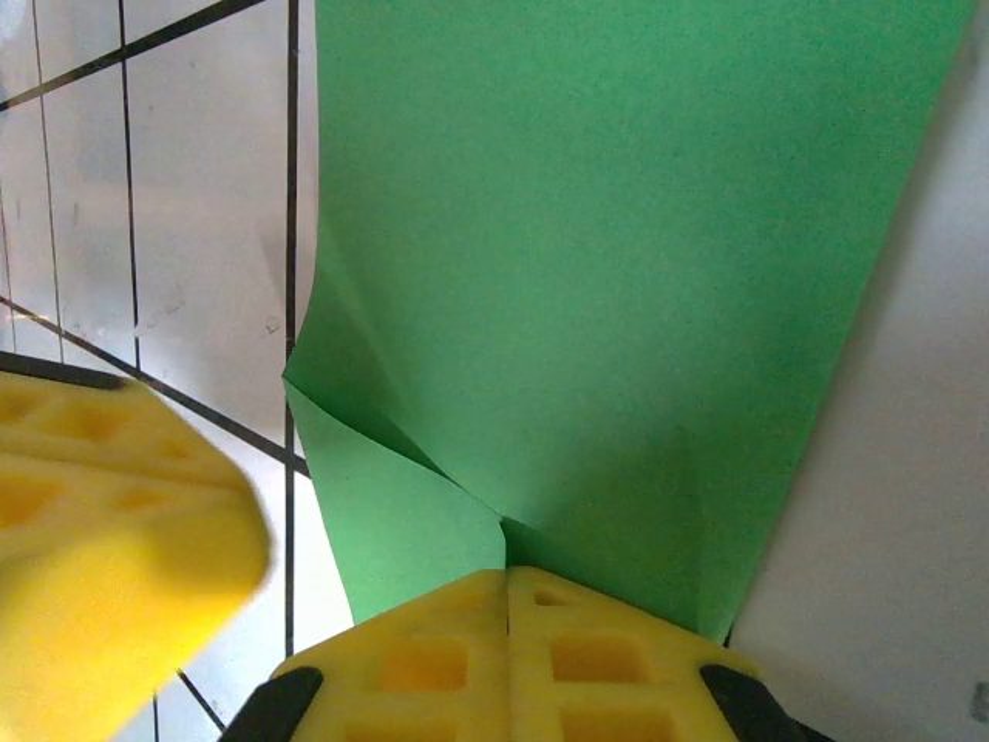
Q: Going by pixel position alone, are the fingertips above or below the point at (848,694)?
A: Above.
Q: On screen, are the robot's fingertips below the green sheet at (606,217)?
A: Yes.
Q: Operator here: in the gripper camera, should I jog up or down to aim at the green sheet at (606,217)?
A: Up.
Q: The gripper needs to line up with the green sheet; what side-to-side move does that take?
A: Right 1.2 cm.
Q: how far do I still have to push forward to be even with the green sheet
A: 1.1 cm.
